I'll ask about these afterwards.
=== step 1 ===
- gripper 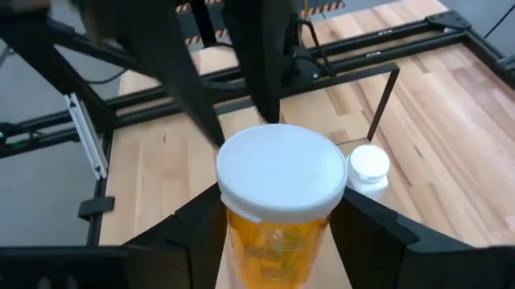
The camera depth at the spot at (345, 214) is 8.8 cm.
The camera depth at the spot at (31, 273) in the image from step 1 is 3.6 cm.
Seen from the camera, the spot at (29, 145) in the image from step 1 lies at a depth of 53.1 cm.
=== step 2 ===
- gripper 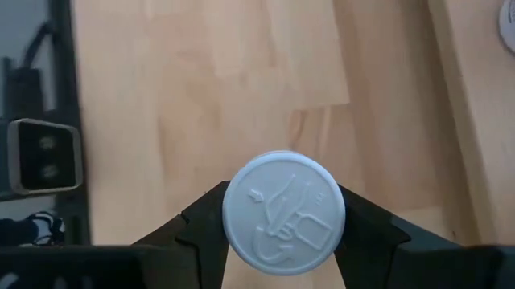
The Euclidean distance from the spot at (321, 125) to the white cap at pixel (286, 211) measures 11.2 cm.
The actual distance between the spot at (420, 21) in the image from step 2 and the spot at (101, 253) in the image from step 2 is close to 22.3 cm.
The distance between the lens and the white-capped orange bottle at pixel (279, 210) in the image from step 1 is 7.5 cm.
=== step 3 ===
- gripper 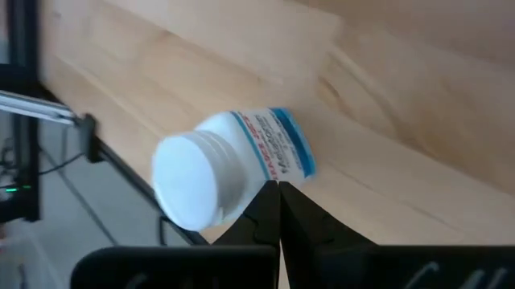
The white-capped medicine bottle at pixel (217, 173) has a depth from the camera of 11.5 cm.
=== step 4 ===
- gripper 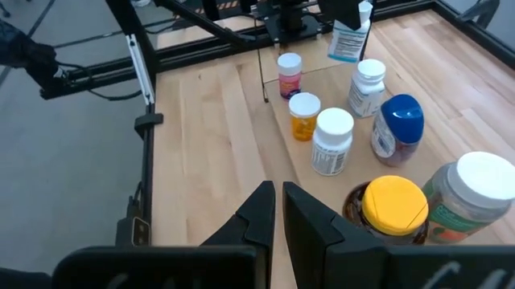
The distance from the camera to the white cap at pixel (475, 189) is 22.4 cm.
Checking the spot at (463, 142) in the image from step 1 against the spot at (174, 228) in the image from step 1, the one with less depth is the spot at (174, 228) in the image from step 1.
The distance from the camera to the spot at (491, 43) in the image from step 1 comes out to 47.8 cm.
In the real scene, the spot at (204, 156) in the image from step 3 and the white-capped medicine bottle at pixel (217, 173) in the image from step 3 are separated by 1.0 cm, point to point.
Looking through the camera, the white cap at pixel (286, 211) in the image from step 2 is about 8.0 cm away.
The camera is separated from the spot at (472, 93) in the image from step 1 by 45.0 cm.
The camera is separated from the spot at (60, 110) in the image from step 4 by 198.4 cm.
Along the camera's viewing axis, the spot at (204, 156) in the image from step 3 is 11.6 cm out.
